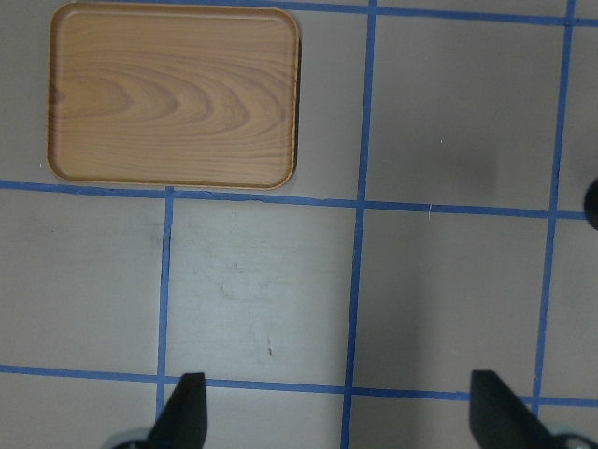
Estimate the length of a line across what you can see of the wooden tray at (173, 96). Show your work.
True size ≈ 31.0 cm
Opposite edges: (48, 91), (297, 99)
Apparent size = sqrt((297 - 48)^2 + (99 - 91)^2) = 249 px
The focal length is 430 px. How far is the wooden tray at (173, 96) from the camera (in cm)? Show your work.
Distance from the camera = focal length * true size / apparent size = 430 * 31.0 / 249 = 53.5 cm
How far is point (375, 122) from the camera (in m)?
0.54
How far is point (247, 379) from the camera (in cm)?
55.2
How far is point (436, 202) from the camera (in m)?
0.54
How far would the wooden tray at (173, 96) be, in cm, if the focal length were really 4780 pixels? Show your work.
Distance from the camera = focal length * true size / apparent size = 4780 * 31.0 / 249 = 595.1 cm
